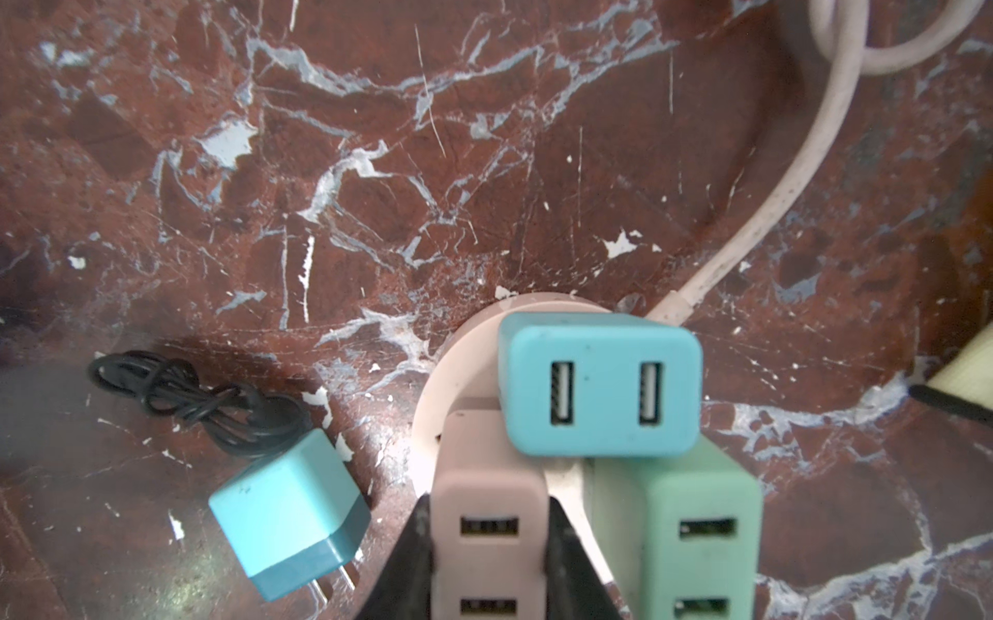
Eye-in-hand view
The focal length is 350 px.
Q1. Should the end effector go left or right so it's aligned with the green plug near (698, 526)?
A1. The green plug near (698, 526)? right.

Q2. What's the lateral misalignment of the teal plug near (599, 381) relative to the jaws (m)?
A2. Estimate: 0.027 meters right.

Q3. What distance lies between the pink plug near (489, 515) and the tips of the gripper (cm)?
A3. The pink plug near (489, 515) is 1.6 centimeters away.

